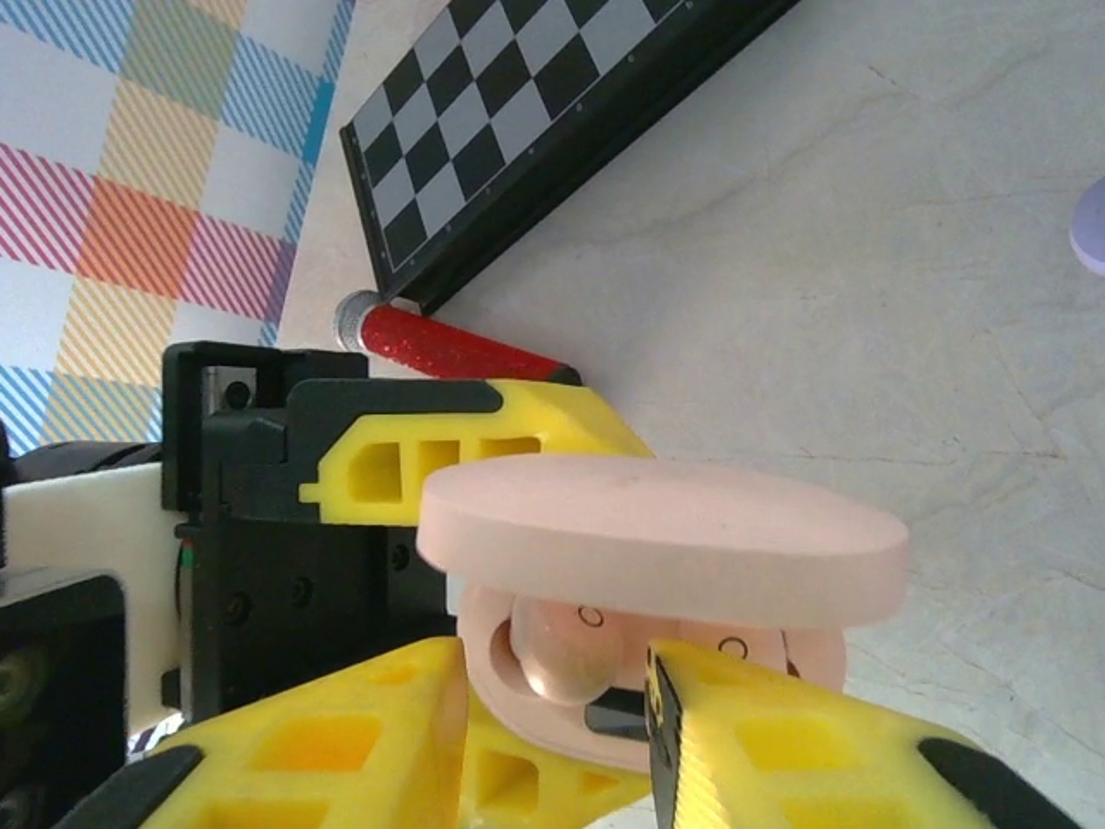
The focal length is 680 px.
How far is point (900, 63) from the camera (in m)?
0.33
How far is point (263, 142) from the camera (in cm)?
68.0
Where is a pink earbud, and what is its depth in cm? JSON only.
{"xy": [565, 646], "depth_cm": 9.8}
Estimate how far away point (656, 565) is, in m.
0.07
